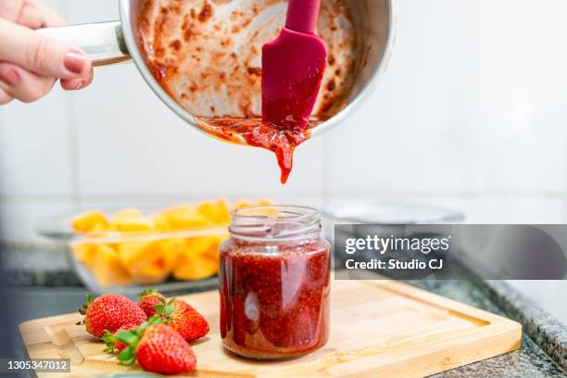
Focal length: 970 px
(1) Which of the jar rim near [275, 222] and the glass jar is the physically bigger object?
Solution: I'd go with the glass jar.
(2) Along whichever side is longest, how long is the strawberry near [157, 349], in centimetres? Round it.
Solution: Around 5 cm, longest side.
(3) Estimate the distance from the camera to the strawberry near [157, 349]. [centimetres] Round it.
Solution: Looks like 60 cm.
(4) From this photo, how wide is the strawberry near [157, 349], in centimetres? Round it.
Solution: Just about 3 cm.
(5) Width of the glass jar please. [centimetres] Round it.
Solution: It measures about 7 cm.
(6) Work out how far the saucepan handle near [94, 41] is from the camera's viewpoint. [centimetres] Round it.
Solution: The camera is 61 cm from the saucepan handle near [94, 41].
